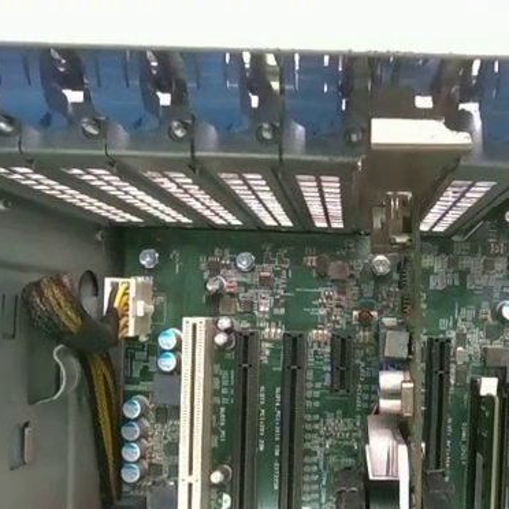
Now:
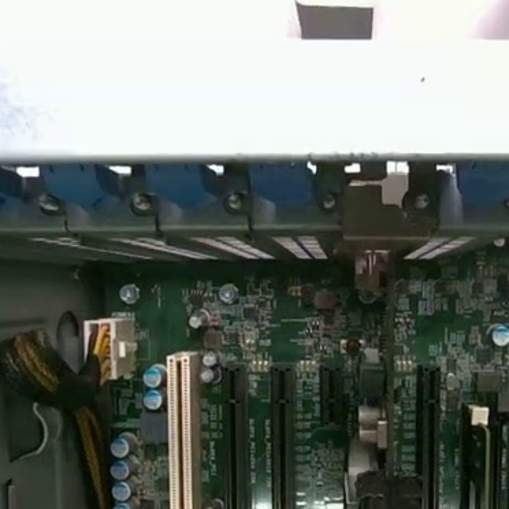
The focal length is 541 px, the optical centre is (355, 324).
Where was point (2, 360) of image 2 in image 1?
[28, 298]
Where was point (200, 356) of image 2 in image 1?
[215, 321]
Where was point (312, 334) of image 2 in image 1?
[325, 304]
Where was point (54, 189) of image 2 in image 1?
[97, 107]
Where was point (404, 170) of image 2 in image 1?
[428, 104]
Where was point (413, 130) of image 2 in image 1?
[446, 29]
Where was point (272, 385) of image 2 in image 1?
[285, 351]
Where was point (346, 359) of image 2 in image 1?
[358, 330]
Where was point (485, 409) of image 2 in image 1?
[494, 380]
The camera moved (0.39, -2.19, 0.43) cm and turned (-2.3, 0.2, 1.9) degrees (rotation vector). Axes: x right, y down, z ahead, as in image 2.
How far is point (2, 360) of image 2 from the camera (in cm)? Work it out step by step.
Same point in image 1: (28, 298)
Lens distortion: too large to triangulate
Depth by eye ~ 16.0 cm
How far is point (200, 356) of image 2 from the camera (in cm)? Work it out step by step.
Same point in image 1: (215, 321)
Lens distortion: small
With the camera's turn undone = (215, 321) rotated by (2.3, -0.2, -1.9) degrees = (212, 304)
Parallax in y = 304 - 356 = -52 px
Pixels from centre = 304 - 324 = -20 px
Depth = (focal length * move down - pixels from centre * move ahead) / parallax = (541 * (-2.19) - (-20) * 0.43) / (-52) = (-1184.79 - (-8.6)) / (-52) = -1176.19 / (-52) = 22.6 cm
